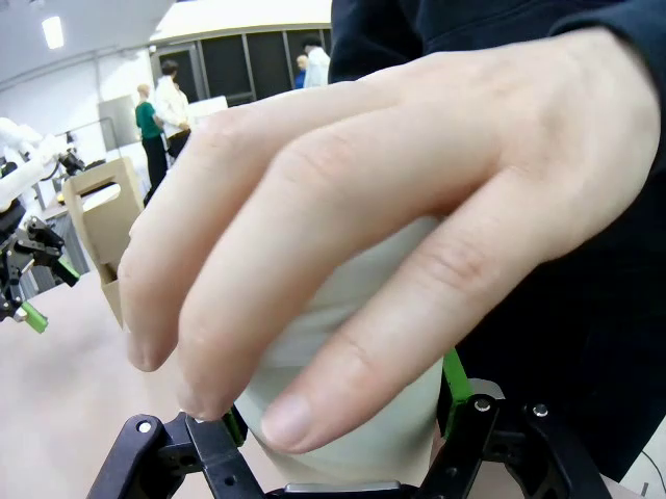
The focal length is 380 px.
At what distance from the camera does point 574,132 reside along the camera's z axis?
7.9 centimetres

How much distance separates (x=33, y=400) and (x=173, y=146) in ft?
13.318

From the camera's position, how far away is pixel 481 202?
0.073 m

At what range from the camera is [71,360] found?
1.384 feet

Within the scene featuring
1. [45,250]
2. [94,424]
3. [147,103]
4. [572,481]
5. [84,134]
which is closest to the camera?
[572,481]

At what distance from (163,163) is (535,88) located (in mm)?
4855

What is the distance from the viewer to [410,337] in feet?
0.229

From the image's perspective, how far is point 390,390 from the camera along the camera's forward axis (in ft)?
0.238

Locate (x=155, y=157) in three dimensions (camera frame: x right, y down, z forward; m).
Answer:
(-2.203, -1.253, 4.246)

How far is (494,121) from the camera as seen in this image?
0.077 metres

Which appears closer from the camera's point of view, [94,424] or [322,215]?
[322,215]

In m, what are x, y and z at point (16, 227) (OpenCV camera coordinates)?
(-0.375, -0.037, 0.335)

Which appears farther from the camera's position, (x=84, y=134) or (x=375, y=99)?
(x=84, y=134)

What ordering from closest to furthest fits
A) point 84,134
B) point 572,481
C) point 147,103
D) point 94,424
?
point 572,481, point 94,424, point 147,103, point 84,134

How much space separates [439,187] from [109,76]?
22.503ft

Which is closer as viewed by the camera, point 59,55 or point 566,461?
point 566,461

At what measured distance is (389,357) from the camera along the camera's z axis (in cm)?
7.0

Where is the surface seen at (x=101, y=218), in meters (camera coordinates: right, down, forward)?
(-0.322, -0.055, 0.458)

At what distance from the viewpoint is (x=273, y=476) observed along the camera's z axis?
255mm

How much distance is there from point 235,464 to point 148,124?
4.828 metres

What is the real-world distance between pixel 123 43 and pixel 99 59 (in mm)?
542

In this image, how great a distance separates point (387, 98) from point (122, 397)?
409 mm

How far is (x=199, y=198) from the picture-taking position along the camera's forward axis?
0.081m
